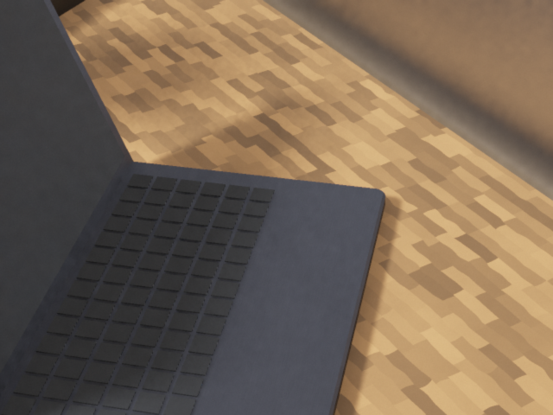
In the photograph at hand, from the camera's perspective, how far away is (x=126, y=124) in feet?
3.36

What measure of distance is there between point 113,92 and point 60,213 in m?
0.25

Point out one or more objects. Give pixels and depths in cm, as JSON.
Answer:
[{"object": "laptop", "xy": [159, 261], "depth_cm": 85.0}]

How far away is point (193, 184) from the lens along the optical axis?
92.7cm

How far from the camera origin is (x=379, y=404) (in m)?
0.75

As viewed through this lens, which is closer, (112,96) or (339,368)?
(339,368)

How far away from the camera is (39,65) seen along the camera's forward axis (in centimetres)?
85.8

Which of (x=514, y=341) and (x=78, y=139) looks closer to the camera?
(x=514, y=341)

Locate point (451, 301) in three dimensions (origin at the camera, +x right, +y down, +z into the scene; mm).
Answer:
(119, 64, 833)

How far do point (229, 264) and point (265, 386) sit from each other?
0.12 metres

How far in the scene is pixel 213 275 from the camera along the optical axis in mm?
837

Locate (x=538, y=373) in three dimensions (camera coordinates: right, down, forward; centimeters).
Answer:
(16.6, 10.5, 77.4)

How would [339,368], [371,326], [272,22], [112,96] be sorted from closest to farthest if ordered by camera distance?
[339,368] < [371,326] < [112,96] < [272,22]

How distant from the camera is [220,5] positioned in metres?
1.21

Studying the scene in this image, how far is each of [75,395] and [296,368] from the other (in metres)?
0.14

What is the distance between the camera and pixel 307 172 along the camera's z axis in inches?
37.90

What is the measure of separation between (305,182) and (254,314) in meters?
0.16

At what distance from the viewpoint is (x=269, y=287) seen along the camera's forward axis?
0.83m
